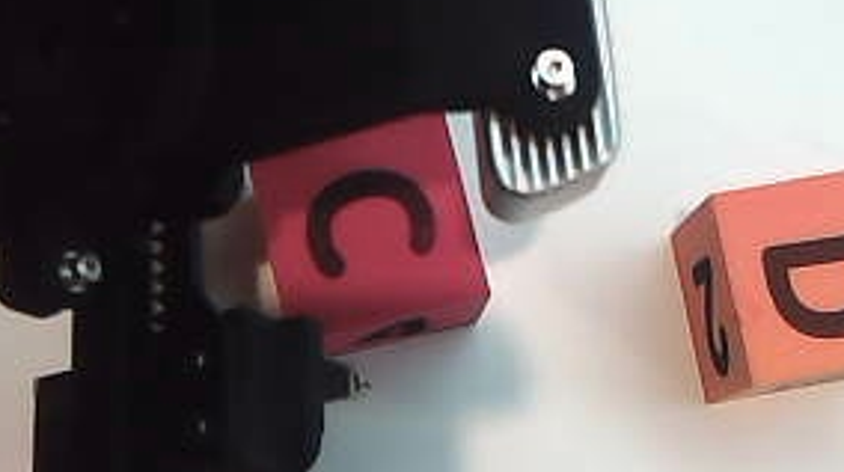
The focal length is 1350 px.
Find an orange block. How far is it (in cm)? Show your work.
Pixel: (803, 271)
Edge pixels: (787, 182), (826, 377)
Size in pixels = sqrt((826 - 787)^2 + (377 - 182)^2) = 199 px
Real size: about 5.0 cm
Distance = focal length * real size / size in pixels = 1350 * 5.0 / 199 = 33.9 cm
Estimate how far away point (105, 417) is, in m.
0.226
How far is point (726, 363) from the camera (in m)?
0.354
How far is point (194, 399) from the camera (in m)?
0.228
